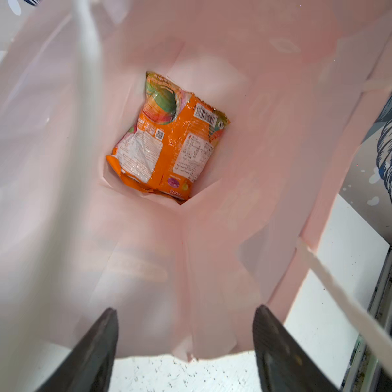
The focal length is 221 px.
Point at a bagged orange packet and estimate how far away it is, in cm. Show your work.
Location: (168, 145)
Edges: (138, 190), (190, 92)
Size in pixels = sqrt((190 - 138)**2 + (190 - 92)**2) = 111 px
True size ~ 13.9 cm
Depth = focal length * true size / size in pixels = 221 * 13.9 / 111 = 27.7 cm
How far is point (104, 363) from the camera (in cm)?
8.0
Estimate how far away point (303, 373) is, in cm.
6.1
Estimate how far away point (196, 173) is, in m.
0.307
